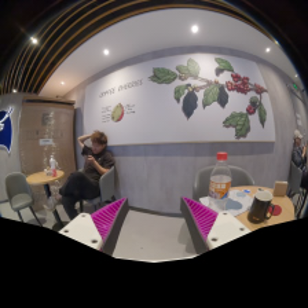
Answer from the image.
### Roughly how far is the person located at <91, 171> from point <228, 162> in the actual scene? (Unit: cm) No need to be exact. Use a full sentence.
The distance of the person located at <91, 171> from point <228, 162> is about 175 centimetres.

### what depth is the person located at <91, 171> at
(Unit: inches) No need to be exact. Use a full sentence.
The distance from the camera to the person located at <91, 171> is 58 inches.

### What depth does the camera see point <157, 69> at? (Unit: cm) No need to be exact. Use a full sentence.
Seen from the camera, point <157, 69> lies at a depth of 132 centimetres.

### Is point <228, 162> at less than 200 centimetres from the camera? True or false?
true

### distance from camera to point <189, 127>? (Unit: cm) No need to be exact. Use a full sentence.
Looking through the camera, point <189, 127> is about 130 centimetres away.

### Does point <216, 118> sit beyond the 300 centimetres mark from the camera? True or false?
false

